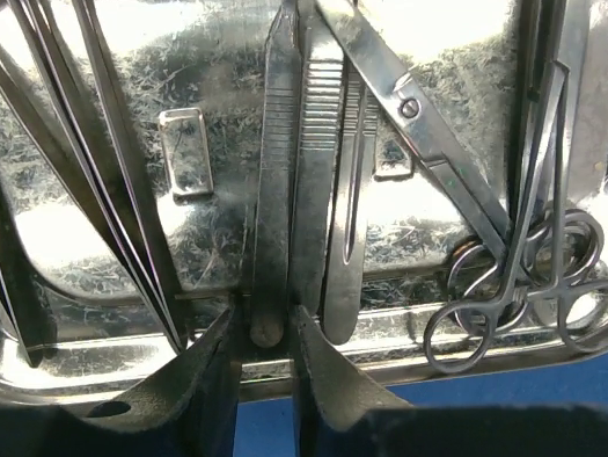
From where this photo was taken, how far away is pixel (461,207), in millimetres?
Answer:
Roughly 137 mm from the viewpoint.
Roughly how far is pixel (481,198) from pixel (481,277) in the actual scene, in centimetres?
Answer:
Approximately 2.7 cm.
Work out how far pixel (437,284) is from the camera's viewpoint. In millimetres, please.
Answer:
148 mm, roughly.
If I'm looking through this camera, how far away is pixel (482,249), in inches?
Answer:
The depth is 5.7 in.
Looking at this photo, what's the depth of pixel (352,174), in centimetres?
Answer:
13.1 cm.
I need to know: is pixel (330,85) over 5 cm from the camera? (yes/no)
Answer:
Yes.
